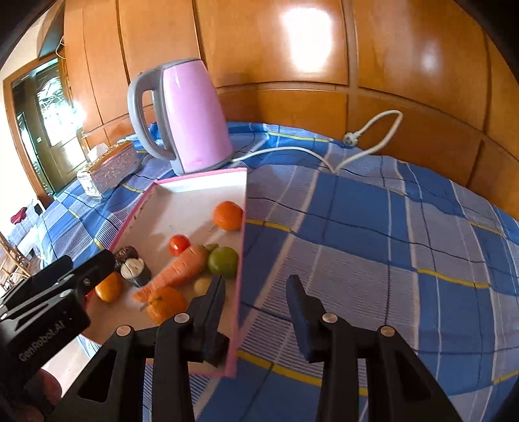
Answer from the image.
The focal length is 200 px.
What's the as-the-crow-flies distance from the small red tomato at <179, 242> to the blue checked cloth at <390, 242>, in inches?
10.8 in
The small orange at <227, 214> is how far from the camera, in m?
0.239 m
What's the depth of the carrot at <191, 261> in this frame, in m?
0.199 m
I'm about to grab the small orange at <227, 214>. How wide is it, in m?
0.037 m
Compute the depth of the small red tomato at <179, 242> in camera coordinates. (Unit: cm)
22.4 cm
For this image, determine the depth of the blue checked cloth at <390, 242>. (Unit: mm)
227 mm
